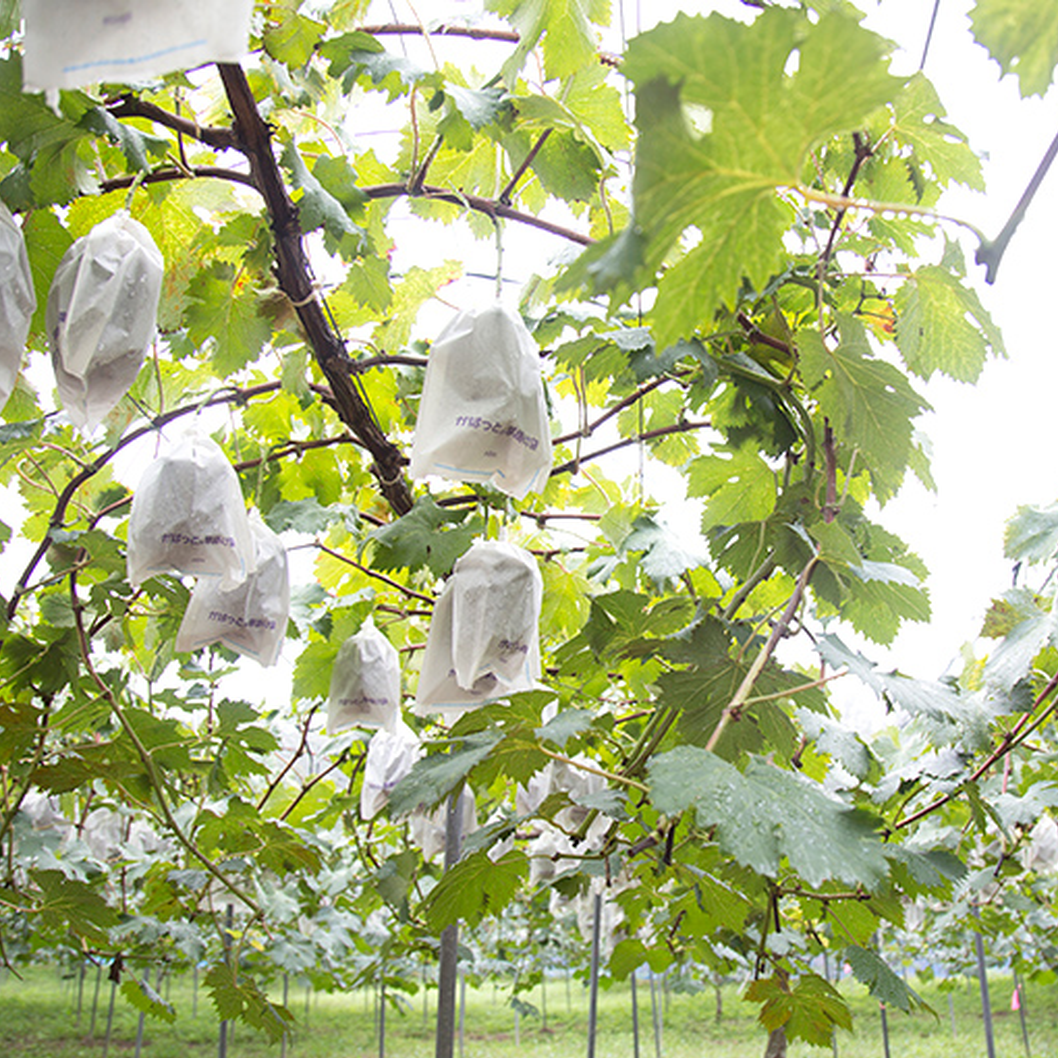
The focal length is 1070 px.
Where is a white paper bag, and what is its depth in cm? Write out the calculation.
Position in the image: (102, 316)
Opposite edges: (79, 428), (123, 212)
Apparent size = sqrt((123 - 79)^2 + (428 - 212)^2) = 220 px
Actual size: about 22.1 cm
Distance from the camera = focal length * actual size / apparent size = 1070 * 22.1 / 220 = 107.5 cm
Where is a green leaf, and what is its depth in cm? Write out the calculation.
Position in the image: (735, 142)
Opposite edges: (652, 324), (801, 17)
Apparent size = sqrt((801 - 652)^2 + (324 - 17)^2) = 341 px
Actual size: about 18.5 cm
Distance from the camera = focal length * actual size / apparent size = 1070 * 18.5 / 341 = 58.0 cm
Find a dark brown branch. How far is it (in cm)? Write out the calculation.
Position in the image: (310, 297)
Opposite edges: (223, 65), (397, 513)
Apparent size = sqrt((397 - 223)^2 + (513 - 65)^2) = 481 px
Actual size: about 63.0 cm
Distance from the camera = focal length * actual size / apparent size = 1070 * 63.0 / 481 = 140.1 cm
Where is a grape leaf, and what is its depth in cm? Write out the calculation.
Position in the image: (774, 822)
Opposite edges: (650, 766), (886, 868)
Apparent size = sqrt((886 - 650)^2 + (868 - 766)^2) = 257 px
Actual size: about 19.0 cm
Distance from the camera = focal length * actual size / apparent size = 1070 * 19.0 / 257 = 79.1 cm
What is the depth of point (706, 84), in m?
0.572
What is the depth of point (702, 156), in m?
0.576
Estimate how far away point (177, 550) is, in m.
1.291
